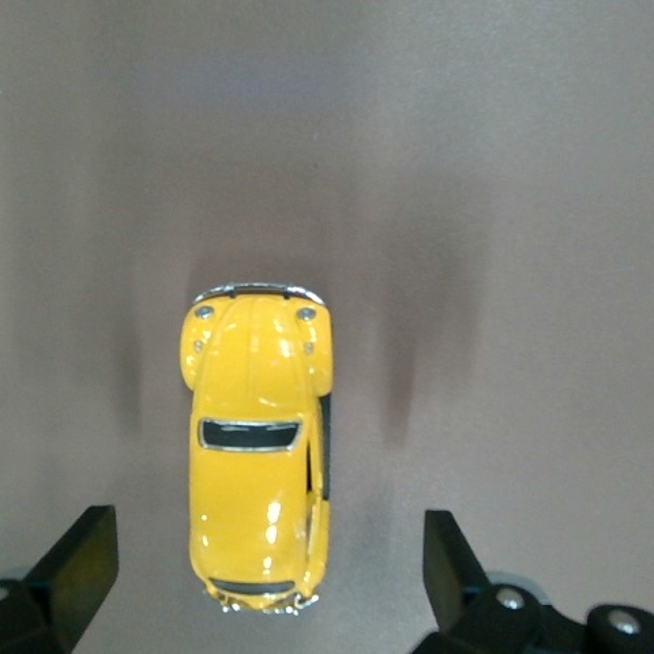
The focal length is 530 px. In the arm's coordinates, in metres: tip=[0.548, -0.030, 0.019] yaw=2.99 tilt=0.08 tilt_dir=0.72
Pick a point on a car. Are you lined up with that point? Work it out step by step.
Car: at (256, 457)
Spot straight below the gripper: (275, 521)
Error right in the picture: about -0.003 m
Error up in the picture: about 0.027 m
Picture right, in the arm's axes = (cos(yaw), sin(yaw)) = (cos(2.99), sin(2.99)) = (-0.989, 0.151)
Picture up, in the arm's axes = (-sin(yaw), cos(yaw)) = (-0.151, -0.989)
Move = error right * picture right + error up * picture up = -0.003 * (-0.989, 0.151) + 0.027 * (-0.151, -0.989) = (-0.001, -0.027) m
Goal = tip + move = (0.548, -0.030) + (-0.001, -0.027) = (0.547, -0.057) m
Distance to move = sqrt((-0.001)^2 + (-0.027)^2) = 0.027 m
Lined up (within 0.02 m)? 0.027 >= 0.02, so no
